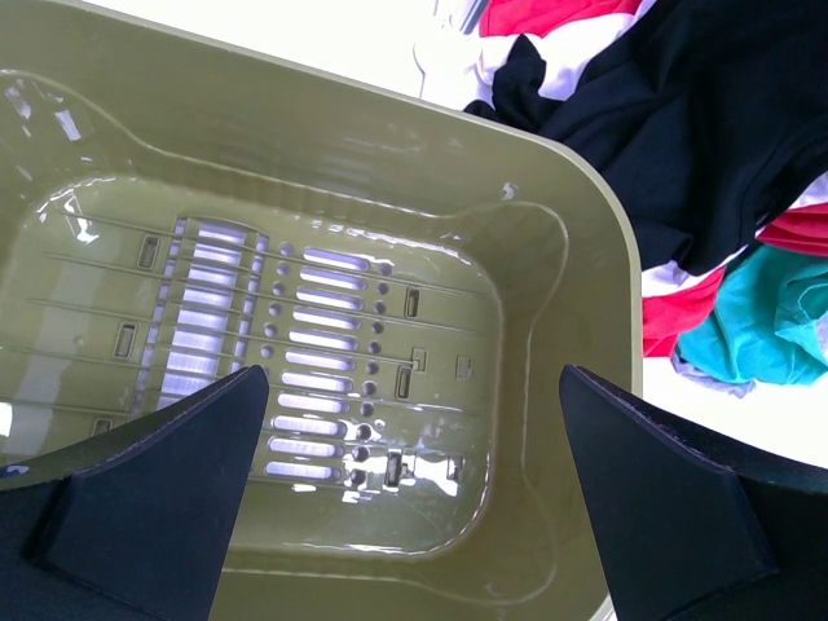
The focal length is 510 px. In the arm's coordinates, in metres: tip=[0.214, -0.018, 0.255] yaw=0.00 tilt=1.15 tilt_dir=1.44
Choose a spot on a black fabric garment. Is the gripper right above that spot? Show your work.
Black fabric garment: at (696, 115)
Where the gripper would land: (328, 417)
Error right in the picture ≈ 0.286 m
Error up in the picture ≈ 0.246 m
Picture right, in the arm's axes = (cos(yaw), sin(yaw)) = (cos(0.00), sin(0.00)) = (1.000, 0.000)
Picture up, in the arm's axes = (-sin(yaw), cos(yaw)) = (0.000, 1.000)
Move = error right × picture right + error up × picture up = 0.286 × (1.000, 0.000) + 0.246 × (0.000, 1.000) = (0.286, 0.246) m
Target = tip + move = (0.214, -0.018) + (0.286, 0.246) = (0.500, 0.228) m
Length of the move = √(0.286² + 0.246²) = 0.377 m
Lined up (within 0.02 m)? 0.377 ≥ 0.02, so no
